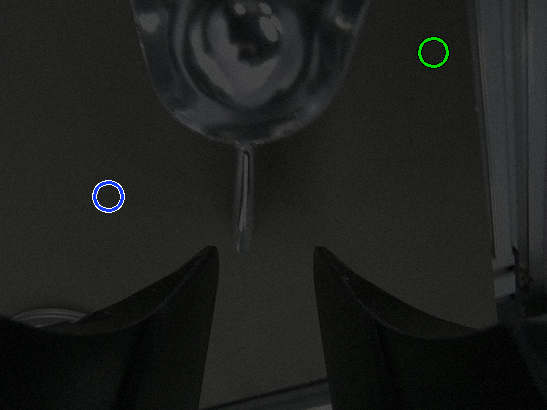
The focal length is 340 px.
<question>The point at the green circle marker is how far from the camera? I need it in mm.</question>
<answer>roughly 130 mm</answer>
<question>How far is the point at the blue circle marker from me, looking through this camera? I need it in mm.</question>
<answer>roughly 161 mm</answer>
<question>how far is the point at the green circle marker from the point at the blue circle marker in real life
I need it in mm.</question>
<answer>roughly 156 mm</answer>
